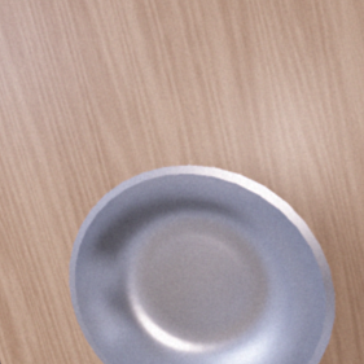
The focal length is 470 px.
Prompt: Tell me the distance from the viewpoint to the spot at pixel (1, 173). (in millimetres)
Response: 228 millimetres

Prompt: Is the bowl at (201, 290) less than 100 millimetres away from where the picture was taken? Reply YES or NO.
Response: NO

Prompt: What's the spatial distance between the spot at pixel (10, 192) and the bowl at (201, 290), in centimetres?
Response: 10.7 centimetres

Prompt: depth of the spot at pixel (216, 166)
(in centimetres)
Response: 20.3 centimetres

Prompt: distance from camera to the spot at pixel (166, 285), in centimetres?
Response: 21.2 centimetres

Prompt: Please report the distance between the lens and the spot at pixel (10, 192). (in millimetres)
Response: 229 millimetres

